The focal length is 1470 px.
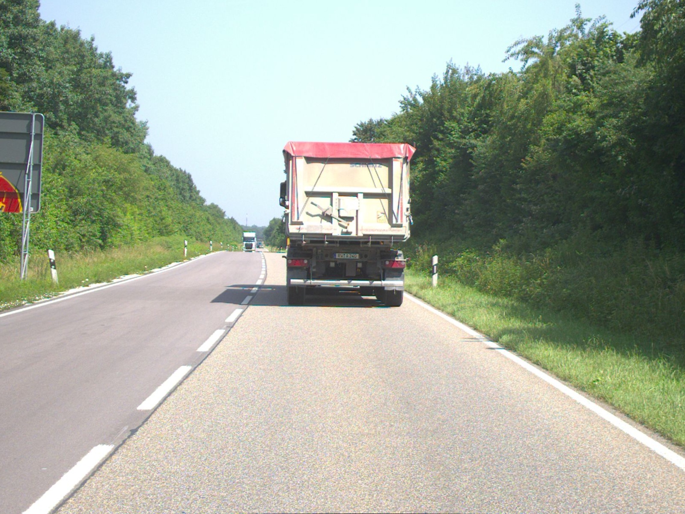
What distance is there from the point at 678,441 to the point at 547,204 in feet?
115

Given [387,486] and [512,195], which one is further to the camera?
[512,195]

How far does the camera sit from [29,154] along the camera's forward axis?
123ft

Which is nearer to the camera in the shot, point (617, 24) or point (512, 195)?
point (617, 24)

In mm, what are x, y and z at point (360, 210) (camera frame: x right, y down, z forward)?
(349, -908, 29038)

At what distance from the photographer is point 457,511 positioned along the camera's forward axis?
8.19 meters

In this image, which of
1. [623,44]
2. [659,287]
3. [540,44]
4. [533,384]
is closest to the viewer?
[533,384]

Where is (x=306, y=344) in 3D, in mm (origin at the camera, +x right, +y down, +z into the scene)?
(-485, 1172, 19899)

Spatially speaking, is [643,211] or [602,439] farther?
[643,211]

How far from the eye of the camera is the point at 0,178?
123 ft

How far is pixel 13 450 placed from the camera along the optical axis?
399 inches

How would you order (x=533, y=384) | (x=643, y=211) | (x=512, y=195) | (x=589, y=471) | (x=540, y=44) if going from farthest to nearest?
(x=512, y=195) > (x=540, y=44) > (x=643, y=211) > (x=533, y=384) > (x=589, y=471)

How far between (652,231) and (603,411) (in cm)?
2102

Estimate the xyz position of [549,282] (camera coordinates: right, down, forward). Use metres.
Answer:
(4.51, 0.56, 31.89)

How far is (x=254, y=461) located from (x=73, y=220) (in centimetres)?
5466

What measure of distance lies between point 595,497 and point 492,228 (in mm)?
45612

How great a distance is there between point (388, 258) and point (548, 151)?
1837cm

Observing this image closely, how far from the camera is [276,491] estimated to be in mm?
8671

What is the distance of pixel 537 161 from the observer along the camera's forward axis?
1856 inches

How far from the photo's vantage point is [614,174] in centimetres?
3732

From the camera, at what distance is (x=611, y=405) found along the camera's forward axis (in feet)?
43.7

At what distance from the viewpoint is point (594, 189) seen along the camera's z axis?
40.7 m

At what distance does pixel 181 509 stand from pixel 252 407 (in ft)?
15.2
